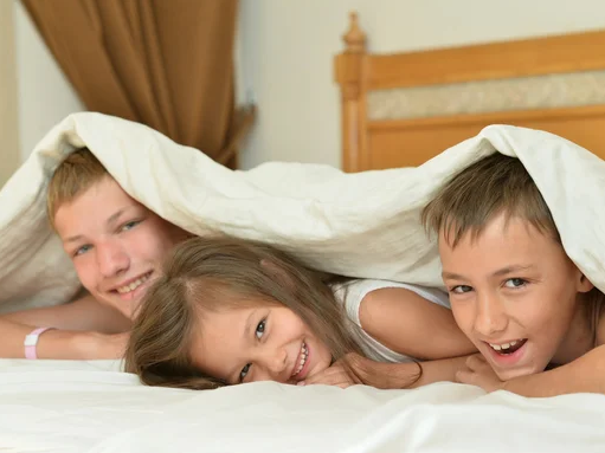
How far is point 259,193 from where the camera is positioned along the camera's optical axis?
1325 millimetres

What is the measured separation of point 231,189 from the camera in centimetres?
137

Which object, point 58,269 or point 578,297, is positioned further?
point 58,269

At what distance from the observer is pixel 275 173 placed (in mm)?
1445

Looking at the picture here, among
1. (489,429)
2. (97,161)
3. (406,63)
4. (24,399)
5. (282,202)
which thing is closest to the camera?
(489,429)

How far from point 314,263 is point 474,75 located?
1.15m

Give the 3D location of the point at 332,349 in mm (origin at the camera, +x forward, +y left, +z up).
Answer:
(1211, -43, -178)

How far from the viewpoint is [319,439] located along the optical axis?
751 mm

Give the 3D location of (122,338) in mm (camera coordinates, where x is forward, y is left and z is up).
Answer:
(1456, 313, -196)

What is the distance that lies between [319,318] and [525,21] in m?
1.36

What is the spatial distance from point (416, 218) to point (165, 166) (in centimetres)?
44

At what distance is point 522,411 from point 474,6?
1779 millimetres

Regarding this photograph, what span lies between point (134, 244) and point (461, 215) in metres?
0.68

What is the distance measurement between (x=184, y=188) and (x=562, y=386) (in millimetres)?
681

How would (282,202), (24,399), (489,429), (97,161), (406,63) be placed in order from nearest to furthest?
(489,429)
(24,399)
(282,202)
(97,161)
(406,63)

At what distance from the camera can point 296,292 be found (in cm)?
126

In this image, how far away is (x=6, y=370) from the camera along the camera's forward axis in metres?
1.24

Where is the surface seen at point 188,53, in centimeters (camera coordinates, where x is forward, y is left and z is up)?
(279, 38, 58)

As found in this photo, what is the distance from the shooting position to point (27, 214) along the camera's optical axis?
153cm

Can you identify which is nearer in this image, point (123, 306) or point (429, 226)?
point (429, 226)

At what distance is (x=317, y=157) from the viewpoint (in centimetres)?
284

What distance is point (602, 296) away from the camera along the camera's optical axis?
1107 mm

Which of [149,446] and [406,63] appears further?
[406,63]
